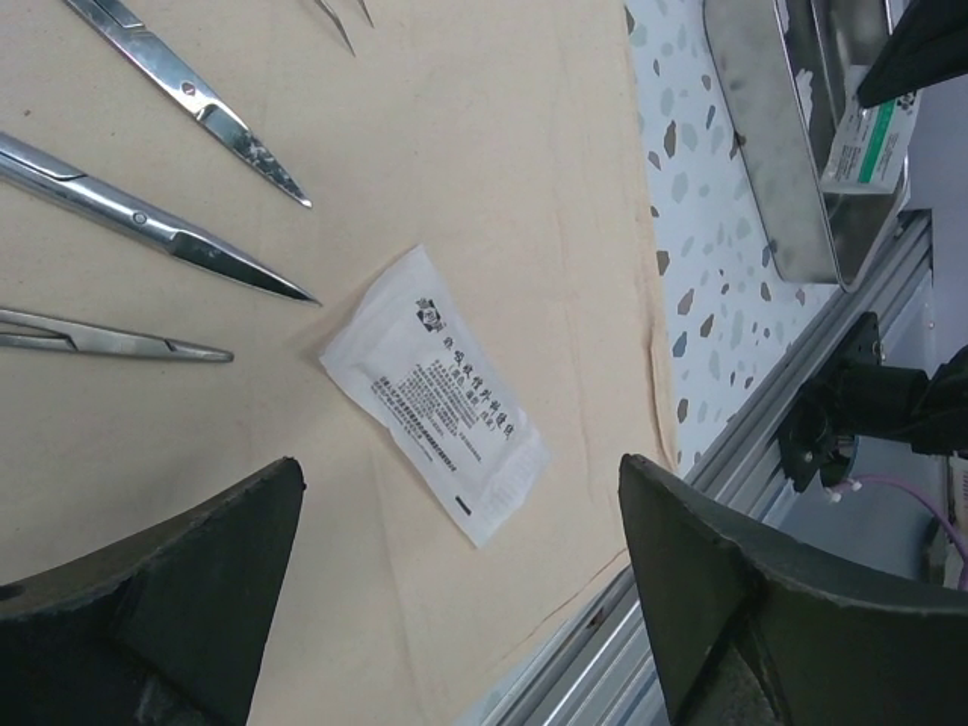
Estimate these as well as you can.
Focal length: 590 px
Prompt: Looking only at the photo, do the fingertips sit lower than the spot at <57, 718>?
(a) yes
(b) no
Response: b

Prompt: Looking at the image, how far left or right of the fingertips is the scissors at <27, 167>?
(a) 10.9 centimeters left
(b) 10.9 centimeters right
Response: a

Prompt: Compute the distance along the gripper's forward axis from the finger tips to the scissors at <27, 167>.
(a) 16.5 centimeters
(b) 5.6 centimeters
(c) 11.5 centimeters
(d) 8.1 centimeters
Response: b

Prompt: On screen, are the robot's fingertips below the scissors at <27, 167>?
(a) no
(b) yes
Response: b

